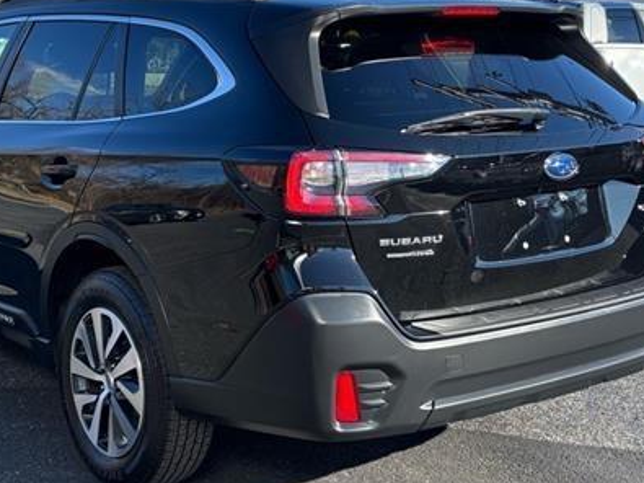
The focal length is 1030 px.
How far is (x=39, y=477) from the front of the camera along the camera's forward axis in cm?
406

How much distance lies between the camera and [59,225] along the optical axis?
4018 mm

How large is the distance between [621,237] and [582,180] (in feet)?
1.11

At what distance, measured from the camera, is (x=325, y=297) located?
3.11m

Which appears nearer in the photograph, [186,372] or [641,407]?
[186,372]

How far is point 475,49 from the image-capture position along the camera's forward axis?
12.2 ft

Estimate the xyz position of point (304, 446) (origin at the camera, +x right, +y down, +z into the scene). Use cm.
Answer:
(-8, 85, 438)

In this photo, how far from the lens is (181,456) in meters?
3.73

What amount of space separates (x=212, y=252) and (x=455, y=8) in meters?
1.22

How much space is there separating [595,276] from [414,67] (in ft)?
3.32

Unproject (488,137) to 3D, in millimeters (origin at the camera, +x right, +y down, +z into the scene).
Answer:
(541, -339, 3404)

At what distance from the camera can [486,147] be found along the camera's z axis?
11.1ft

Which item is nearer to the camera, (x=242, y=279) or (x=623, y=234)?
(x=242, y=279)

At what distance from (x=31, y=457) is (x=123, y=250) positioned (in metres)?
1.14

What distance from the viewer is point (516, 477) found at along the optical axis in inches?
163

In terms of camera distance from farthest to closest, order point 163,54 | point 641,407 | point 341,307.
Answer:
point 641,407 → point 163,54 → point 341,307

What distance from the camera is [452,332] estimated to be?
331 centimetres

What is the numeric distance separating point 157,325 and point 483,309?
3.63ft

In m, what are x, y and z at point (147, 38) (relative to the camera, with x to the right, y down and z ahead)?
(-0.67, -0.78, 3.92)

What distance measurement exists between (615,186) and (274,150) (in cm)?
134

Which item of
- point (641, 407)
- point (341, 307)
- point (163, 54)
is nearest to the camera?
point (341, 307)

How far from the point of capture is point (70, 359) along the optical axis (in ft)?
13.2
